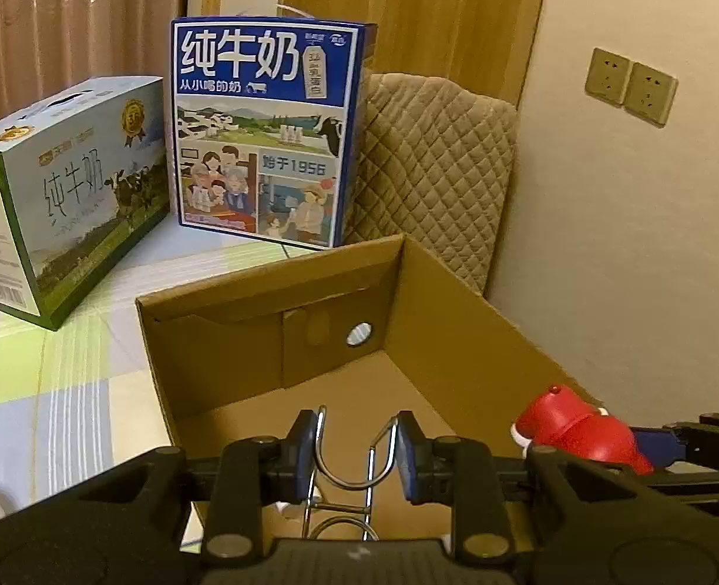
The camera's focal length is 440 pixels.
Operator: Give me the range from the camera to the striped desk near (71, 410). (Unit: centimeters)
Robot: 31.9 centimeters
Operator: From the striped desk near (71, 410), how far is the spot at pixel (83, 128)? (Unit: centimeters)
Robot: 27.8 centimeters
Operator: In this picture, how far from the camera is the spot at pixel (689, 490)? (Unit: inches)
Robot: 4.2 inches
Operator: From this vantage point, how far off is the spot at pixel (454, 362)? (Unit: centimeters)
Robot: 33.9 centimeters
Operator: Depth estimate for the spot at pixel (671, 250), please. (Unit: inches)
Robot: 23.2 inches
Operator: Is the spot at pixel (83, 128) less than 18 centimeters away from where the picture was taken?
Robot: no
